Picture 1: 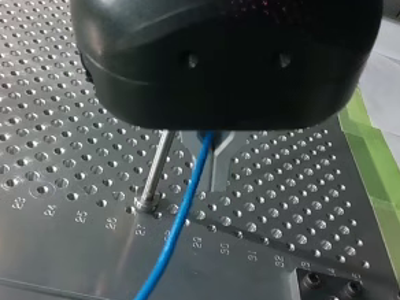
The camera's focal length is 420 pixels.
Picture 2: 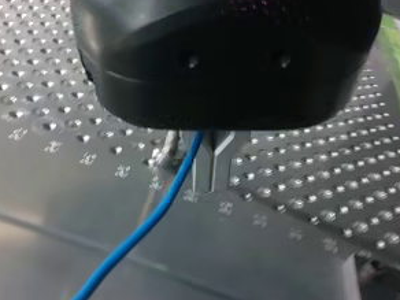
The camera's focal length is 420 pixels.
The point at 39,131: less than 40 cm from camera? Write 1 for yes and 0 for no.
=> 1
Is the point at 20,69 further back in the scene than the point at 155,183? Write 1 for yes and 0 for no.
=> 1
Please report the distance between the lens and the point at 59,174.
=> 20.9 cm
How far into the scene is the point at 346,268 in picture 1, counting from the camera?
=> 30.8 cm
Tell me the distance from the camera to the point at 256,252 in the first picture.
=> 29.2 cm
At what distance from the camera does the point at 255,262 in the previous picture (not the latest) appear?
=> 28.6 cm
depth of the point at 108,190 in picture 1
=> 29.3 cm
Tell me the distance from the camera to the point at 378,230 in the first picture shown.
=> 34.9 cm
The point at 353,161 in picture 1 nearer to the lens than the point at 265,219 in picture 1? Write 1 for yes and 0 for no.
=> 0
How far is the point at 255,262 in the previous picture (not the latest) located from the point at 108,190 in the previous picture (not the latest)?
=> 11.4 cm
